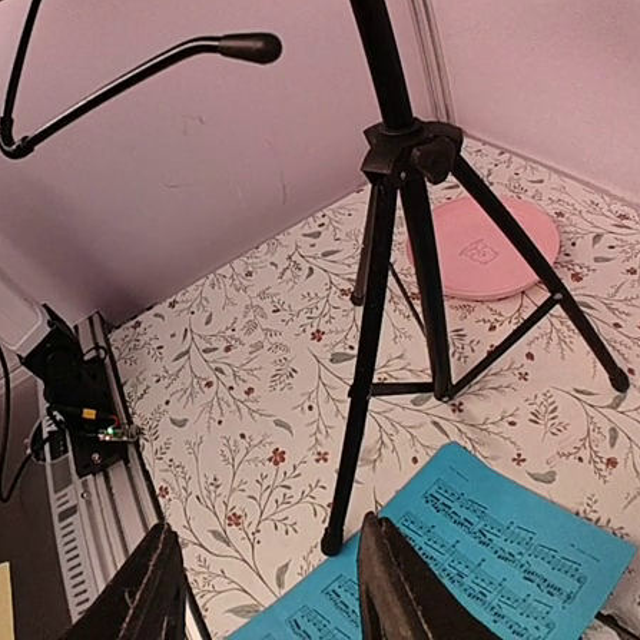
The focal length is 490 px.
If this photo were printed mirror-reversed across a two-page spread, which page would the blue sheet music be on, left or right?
left

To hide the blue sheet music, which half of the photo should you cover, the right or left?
right

